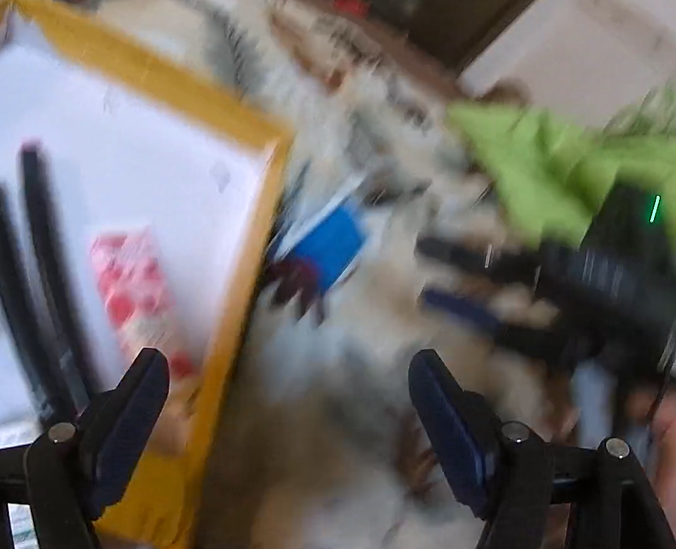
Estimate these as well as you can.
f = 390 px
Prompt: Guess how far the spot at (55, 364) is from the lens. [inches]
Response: about 5.2 inches

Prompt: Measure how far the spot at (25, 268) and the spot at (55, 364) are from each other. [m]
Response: about 0.049 meters

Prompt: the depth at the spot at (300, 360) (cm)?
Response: about 22.0 centimeters

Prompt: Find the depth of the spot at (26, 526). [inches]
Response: about 3.5 inches

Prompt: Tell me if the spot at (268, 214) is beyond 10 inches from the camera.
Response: no

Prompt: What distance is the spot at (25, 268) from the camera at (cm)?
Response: about 13.8 centimeters

